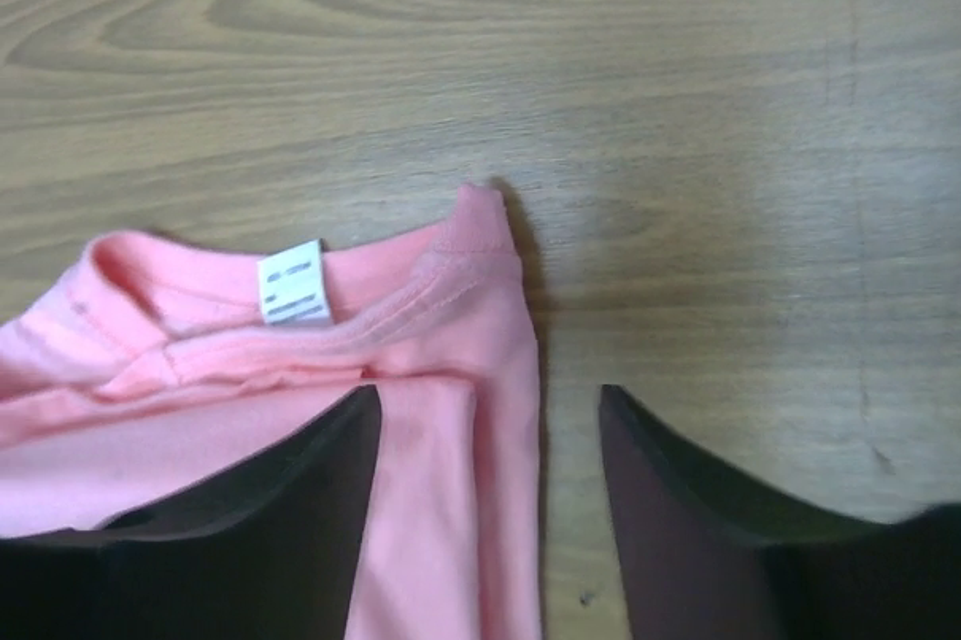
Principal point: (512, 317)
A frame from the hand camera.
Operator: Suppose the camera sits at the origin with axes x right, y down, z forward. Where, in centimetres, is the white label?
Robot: [-7.3, -1.0, 20.6]
